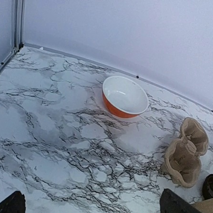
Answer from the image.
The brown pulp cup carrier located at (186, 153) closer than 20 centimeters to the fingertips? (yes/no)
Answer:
no
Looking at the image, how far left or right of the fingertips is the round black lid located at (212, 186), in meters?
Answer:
0.343 right
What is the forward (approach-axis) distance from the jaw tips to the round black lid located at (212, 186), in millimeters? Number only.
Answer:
162
